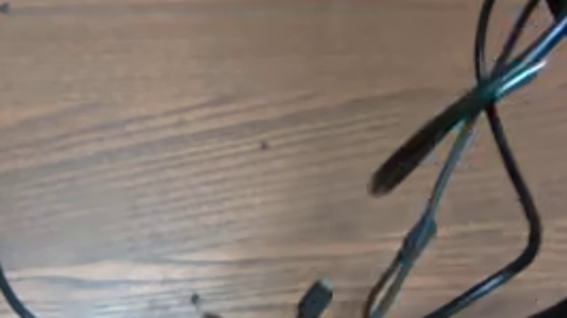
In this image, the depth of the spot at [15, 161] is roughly 42 cm.
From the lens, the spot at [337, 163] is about 51 cm away.
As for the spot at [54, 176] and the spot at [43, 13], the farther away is the spot at [43, 13].
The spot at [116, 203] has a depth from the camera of 44 cm.
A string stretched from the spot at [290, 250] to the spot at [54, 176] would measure 16 cm.
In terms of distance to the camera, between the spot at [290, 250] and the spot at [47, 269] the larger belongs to the spot at [290, 250].
